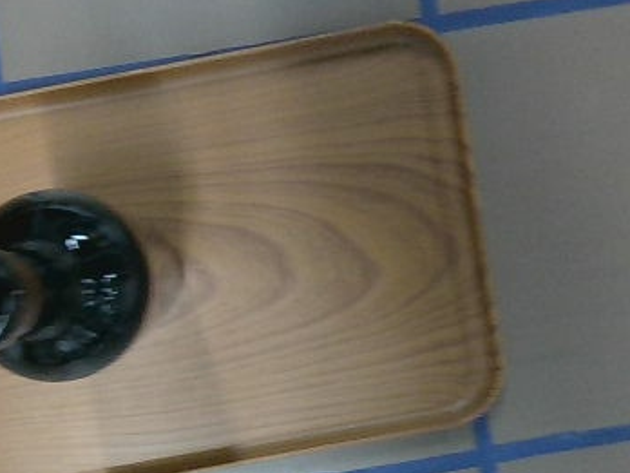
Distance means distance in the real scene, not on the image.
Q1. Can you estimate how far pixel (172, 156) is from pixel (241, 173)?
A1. 3.9 centimetres.

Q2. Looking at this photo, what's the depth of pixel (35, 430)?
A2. 46.0 centimetres.

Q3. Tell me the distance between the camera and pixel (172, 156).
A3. 46.8 centimetres.

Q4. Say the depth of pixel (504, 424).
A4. 47.7 centimetres.

